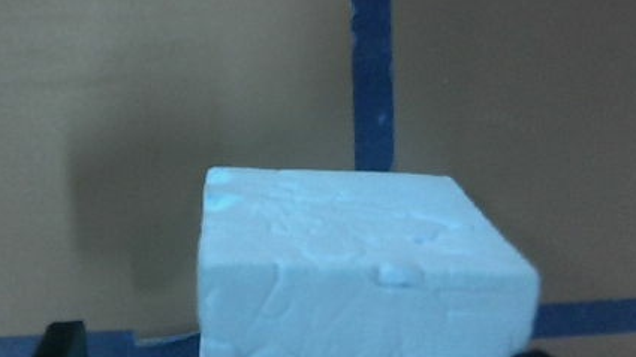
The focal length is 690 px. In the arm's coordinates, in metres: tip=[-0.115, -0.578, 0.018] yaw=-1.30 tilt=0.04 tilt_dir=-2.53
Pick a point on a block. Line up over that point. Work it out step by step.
Block: pixel (364, 306)
Where the gripper would land: (292, 333)
Error right in the picture ≈ 0.009 m
Error up in the picture ≈ 0.025 m
Picture right, in the arm's axes = (cos(yaw), sin(yaw)) = (cos(-1.30), sin(-1.30)) = (0.267, -0.964)
Picture up, in the arm's axes = (-sin(yaw), cos(yaw)) = (0.964, 0.267)
Move = error right × picture right + error up × picture up = 0.009 × (0.267, -0.964) + 0.025 × (0.964, 0.267) = (0.027, -0.002) m
New position = tip + move = (-0.115, -0.578) + (0.027, -0.002) = (-0.088, -0.580) m
Length of the move = √(0.027² + (-0.002)²) = 0.027 m
Lined up before moving (within 0.02 m)? 0.027 ≥ 0.02, so no
